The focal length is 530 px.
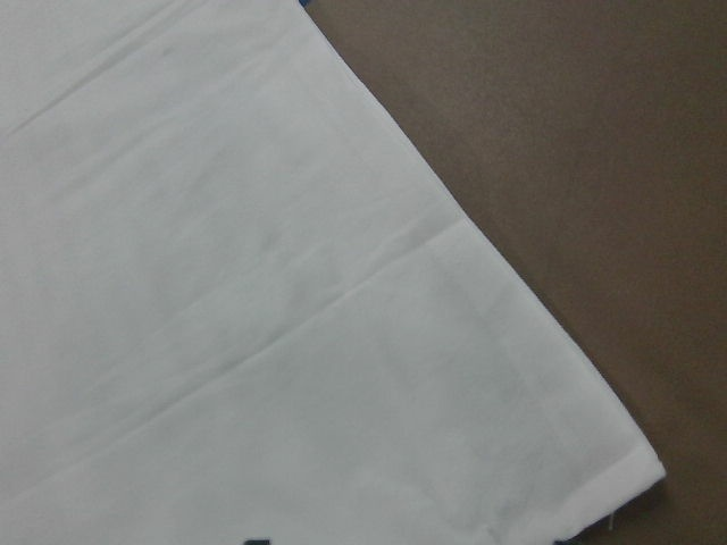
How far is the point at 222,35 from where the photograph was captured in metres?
0.314

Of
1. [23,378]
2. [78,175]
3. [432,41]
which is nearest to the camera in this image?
[432,41]

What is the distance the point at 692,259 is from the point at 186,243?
0.766 ft

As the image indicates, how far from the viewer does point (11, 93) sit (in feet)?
1.229

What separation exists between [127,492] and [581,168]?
25.5cm

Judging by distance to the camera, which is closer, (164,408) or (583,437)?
(583,437)

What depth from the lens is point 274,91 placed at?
288 mm

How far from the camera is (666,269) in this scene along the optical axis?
199 mm

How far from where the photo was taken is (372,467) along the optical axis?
21.5 cm

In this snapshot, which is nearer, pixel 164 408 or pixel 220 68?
pixel 164 408

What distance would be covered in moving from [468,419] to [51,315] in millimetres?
240

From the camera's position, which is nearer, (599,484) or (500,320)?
(599,484)

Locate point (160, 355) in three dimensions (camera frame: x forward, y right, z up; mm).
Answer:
(266, -104, -43)

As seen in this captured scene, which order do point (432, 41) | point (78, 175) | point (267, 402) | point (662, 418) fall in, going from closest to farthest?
point (662, 418) → point (267, 402) → point (432, 41) → point (78, 175)

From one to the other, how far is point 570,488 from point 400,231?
12.4 cm

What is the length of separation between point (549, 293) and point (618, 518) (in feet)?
0.274

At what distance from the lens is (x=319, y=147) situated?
268 millimetres

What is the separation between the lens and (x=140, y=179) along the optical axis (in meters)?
0.305

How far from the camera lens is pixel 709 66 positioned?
21.4 cm

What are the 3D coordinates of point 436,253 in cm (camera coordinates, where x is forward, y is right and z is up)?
(23.1, 3.2, 0.8)

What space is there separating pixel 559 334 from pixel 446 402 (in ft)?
0.170

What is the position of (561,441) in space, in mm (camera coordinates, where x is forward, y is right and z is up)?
(194, 73, -63)

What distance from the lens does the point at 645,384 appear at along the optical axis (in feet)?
0.625
